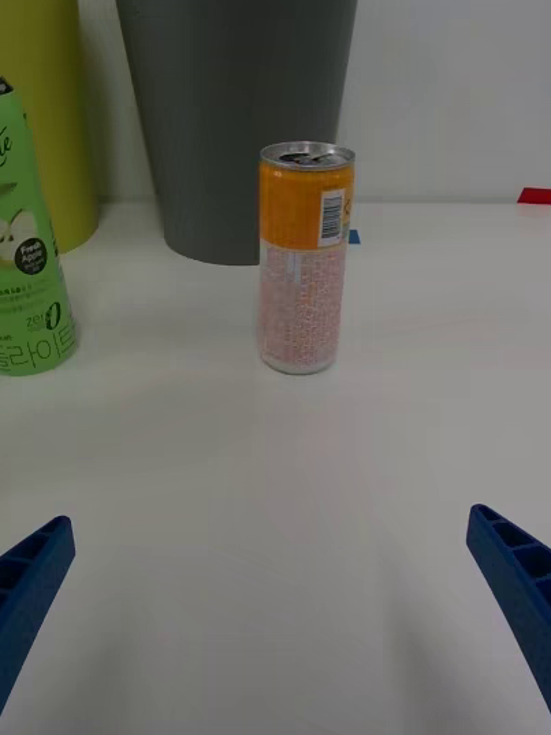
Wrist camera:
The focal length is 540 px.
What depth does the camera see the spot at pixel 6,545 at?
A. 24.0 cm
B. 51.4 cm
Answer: A.
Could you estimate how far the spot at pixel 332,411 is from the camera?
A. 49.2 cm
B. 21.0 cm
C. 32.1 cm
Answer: C.
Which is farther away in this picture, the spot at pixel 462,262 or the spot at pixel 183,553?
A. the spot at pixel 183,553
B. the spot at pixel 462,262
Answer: B.
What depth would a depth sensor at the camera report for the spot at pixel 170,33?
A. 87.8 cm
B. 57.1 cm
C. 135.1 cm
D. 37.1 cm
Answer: D.
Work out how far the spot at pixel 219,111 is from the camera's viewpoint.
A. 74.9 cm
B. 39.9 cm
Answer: B.
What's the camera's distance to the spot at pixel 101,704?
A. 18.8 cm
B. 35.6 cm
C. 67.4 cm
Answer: A.
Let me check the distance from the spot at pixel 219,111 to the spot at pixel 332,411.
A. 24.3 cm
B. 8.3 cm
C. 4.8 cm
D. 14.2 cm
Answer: A.
